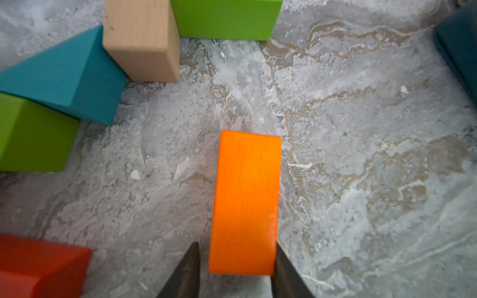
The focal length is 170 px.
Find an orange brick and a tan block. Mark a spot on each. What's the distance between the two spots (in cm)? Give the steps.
Orange brick: at (246, 201), depth ~ 7.8 cm
Tan block: at (141, 38), depth ~ 7.7 cm
Gap across the image ~ 8.6 cm
Depth gap = 7.8 - 7.7 = 0.1 cm
Straight-line distance = sqrt(gap across the image**2 + depth gap**2) = sqrt(8.6**2 + 0.1**2) = 8.6 cm
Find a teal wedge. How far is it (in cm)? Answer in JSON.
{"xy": [64, 75], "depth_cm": 7.2}
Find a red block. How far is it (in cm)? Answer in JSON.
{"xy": [38, 265], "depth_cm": 7.0}
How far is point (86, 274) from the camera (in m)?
0.09
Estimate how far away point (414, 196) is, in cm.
11.7
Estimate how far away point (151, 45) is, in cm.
7.8
